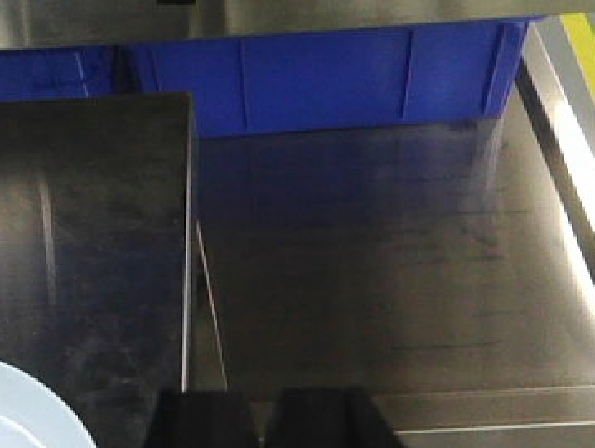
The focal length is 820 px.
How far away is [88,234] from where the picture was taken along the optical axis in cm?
38.8

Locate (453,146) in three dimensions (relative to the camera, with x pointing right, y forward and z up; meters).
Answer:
(0.190, 1.019, 0.094)

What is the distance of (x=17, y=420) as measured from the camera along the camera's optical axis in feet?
1.04

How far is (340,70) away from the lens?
967 mm

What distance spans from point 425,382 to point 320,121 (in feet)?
1.24

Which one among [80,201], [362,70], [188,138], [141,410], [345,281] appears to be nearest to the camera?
[141,410]

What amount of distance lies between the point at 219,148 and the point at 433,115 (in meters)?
0.27

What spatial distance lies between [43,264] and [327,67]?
25.07 inches

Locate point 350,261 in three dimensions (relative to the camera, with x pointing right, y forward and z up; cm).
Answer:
(5.8, 90.5, -4.1)

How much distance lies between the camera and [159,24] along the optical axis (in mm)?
402

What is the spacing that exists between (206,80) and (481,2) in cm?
59.9

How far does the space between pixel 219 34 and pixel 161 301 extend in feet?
0.46

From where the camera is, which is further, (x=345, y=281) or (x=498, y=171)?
(x=498, y=171)

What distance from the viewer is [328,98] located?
3.282ft

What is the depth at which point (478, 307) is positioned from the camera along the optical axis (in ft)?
2.81

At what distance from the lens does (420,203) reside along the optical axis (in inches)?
37.73

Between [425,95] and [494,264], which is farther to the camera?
[425,95]

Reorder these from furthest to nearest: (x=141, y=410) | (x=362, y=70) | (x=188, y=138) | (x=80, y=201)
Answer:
(x=362, y=70) > (x=188, y=138) > (x=80, y=201) > (x=141, y=410)

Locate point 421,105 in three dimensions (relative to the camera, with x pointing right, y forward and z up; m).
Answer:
(0.152, 1.020, 0.145)

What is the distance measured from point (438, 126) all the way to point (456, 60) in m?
0.10

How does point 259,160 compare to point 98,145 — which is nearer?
point 98,145

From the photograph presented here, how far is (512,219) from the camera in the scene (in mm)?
933

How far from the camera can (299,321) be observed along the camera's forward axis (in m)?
0.85
